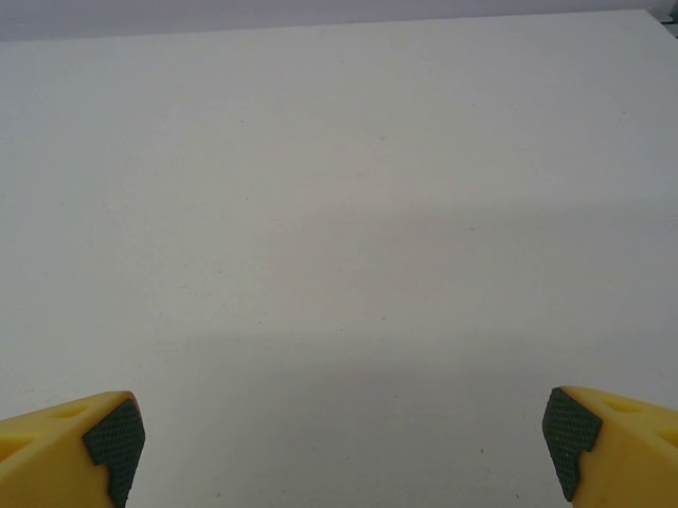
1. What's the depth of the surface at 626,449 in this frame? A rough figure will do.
7 centimetres
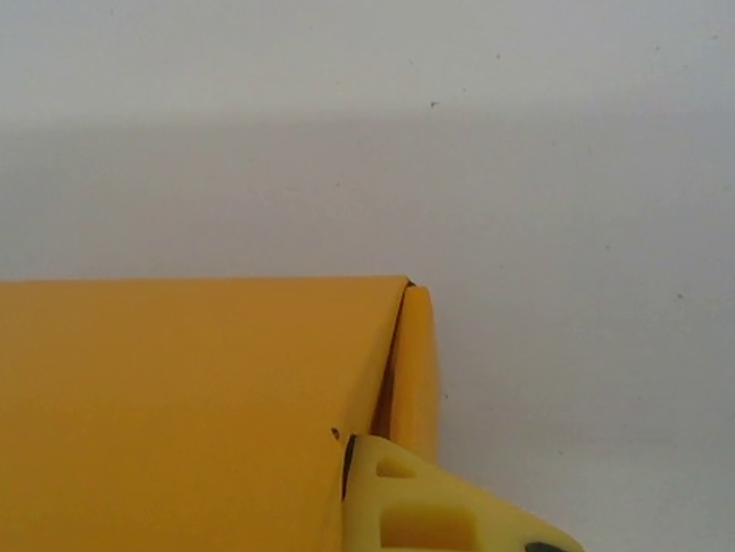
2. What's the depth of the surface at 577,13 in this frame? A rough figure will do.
21 centimetres
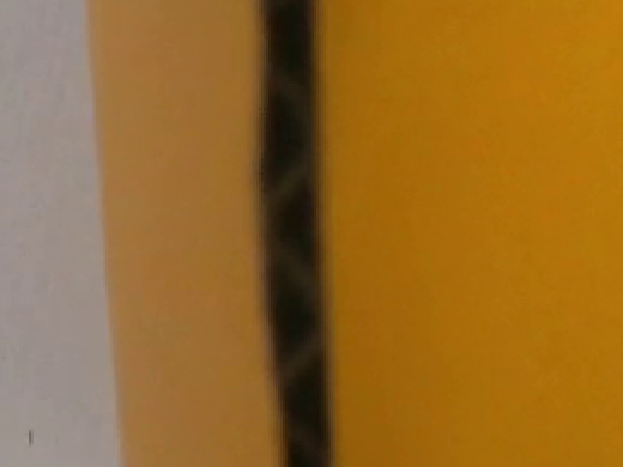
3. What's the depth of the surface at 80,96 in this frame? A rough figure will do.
17 centimetres
